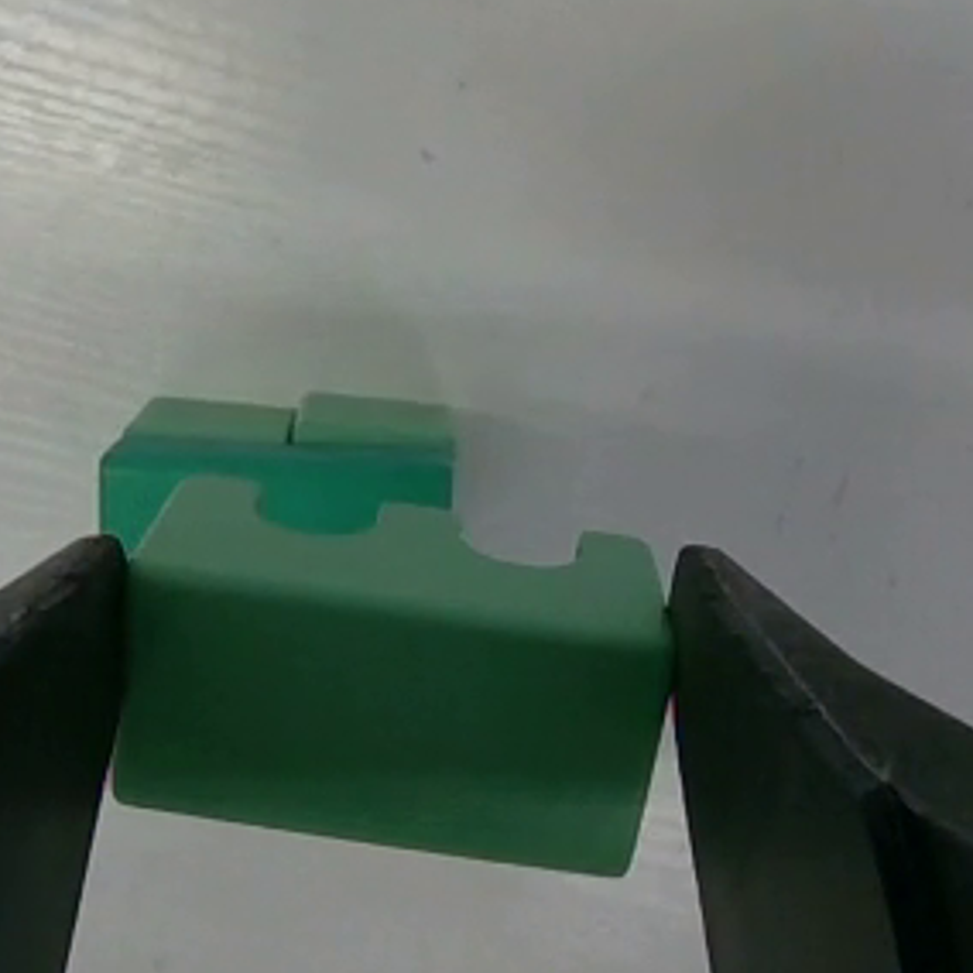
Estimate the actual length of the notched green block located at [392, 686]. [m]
I make the notched green block located at [392, 686] about 0.057 metres.
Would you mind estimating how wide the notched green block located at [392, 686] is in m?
Something like 0.039 metres.
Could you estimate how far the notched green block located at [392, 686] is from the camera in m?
The camera is 0.142 metres from the notched green block located at [392, 686].
